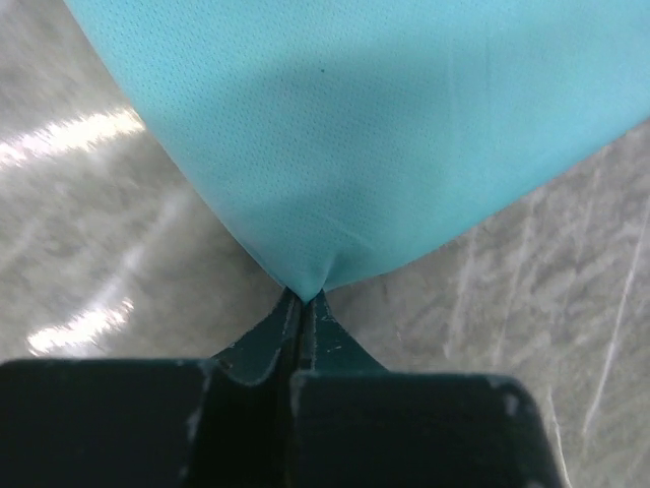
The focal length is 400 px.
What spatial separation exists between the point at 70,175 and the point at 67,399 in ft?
0.37

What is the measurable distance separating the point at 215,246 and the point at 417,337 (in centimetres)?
9.6

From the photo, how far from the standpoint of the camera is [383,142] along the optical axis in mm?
131

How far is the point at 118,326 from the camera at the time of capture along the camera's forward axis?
0.14 meters

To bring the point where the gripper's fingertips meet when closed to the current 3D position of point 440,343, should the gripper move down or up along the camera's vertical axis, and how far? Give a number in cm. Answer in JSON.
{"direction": "down", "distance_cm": 2.6}

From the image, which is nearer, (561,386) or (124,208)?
(124,208)

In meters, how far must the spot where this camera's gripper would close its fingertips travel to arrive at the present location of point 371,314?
0.03

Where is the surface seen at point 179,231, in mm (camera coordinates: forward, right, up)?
(136, -49, 5)

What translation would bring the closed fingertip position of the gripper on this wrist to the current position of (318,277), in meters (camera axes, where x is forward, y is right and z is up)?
(-0.010, 0.004, 0.007)

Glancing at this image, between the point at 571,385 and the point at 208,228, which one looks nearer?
the point at 208,228

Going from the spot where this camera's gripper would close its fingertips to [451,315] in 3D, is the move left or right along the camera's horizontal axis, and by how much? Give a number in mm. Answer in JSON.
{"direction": "right", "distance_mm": 63}

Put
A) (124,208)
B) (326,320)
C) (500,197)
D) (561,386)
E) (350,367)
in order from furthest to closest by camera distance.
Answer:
(561,386) → (500,197) → (124,208) → (326,320) → (350,367)

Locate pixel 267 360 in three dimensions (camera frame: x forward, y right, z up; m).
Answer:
(0.079, -0.011, -0.023)

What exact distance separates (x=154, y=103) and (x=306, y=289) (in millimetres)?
75

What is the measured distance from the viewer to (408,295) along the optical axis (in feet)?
0.56

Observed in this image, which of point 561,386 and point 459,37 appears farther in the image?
point 561,386

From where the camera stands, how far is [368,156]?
13.2cm

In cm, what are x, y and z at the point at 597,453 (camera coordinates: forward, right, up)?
(23.7, 16.5, -12.5)

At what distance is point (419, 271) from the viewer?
0.17m

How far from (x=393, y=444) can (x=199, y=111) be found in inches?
4.41

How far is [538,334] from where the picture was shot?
0.20m

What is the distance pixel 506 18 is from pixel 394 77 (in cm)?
4.1

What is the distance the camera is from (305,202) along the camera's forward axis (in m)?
0.13

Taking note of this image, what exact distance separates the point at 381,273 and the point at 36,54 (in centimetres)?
13.1

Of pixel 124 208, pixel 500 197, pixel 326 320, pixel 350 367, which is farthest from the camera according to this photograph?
pixel 500 197

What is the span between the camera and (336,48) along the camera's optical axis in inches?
4.67

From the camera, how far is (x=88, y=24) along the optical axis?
0.11m
